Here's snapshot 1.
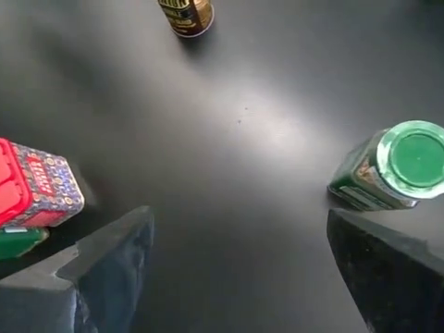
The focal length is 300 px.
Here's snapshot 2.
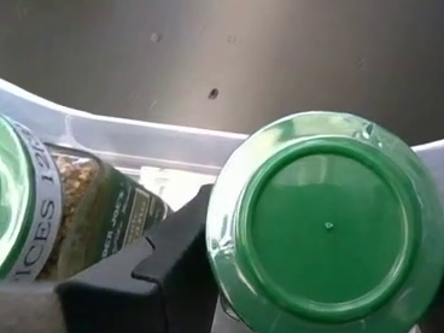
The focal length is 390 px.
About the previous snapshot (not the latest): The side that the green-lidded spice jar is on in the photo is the right.
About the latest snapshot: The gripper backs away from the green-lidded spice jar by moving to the right.
